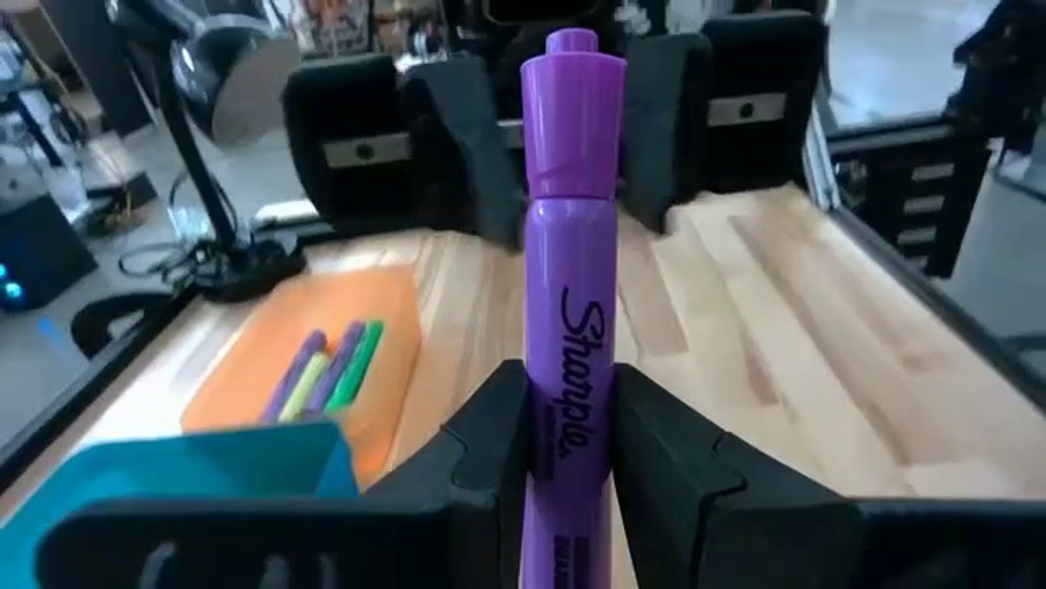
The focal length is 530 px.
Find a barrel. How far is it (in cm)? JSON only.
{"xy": [567, 429], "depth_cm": 8.9}
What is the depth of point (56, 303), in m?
2.828
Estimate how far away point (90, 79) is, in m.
4.577
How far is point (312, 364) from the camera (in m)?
0.449
